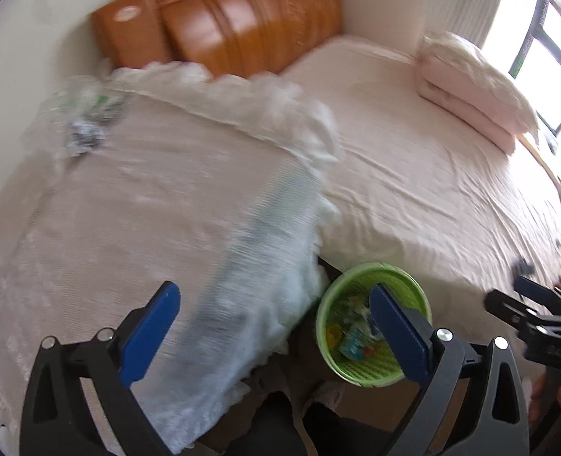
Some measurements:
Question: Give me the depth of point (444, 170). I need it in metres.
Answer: 0.659

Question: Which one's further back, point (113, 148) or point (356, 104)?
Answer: point (356, 104)

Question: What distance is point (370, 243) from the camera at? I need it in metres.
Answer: 0.550

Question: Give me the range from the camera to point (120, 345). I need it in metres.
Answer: 0.062

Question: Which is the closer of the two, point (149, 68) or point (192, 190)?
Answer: point (192, 190)

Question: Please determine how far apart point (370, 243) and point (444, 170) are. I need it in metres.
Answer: 0.437

